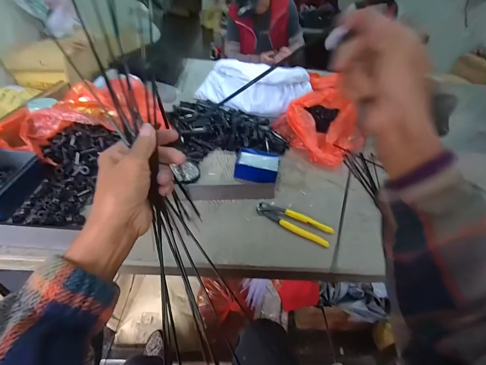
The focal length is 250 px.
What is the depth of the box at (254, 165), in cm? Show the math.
Opposite edges: (235, 162), (278, 170)
Physical span across the line of sight ≈ 11.3 cm
Span in pixels = √((278 - 235)² + (170 - 162)²) = 44 px
Distance = focal length × physical span / span in pixels = 250 × 11.3 / 44 = 64.2 cm
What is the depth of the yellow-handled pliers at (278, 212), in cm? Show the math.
Opposite edges: (256, 208), (328, 242)
Physical span across the line of sight ≈ 17.0 cm
Span in pixels = √((328 - 256)² + (242 - 208)²) = 80 px
Distance = focal length × physical span / span in pixels = 250 × 17.0 / 80 = 53.1 cm
